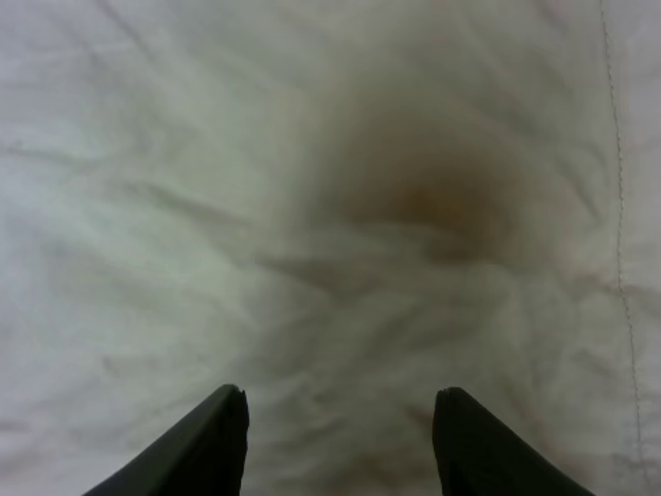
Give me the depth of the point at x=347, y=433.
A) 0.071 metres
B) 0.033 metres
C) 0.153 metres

C) 0.153 metres

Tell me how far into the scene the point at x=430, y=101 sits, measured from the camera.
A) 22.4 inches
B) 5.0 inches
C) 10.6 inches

B) 5.0 inches

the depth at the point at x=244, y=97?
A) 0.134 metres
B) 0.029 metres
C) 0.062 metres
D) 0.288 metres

A) 0.134 metres

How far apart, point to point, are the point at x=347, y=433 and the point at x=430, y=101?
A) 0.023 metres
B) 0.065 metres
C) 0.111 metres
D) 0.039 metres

C) 0.111 metres

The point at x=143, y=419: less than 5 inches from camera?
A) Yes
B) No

B) No

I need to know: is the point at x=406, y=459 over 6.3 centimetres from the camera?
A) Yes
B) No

A) Yes

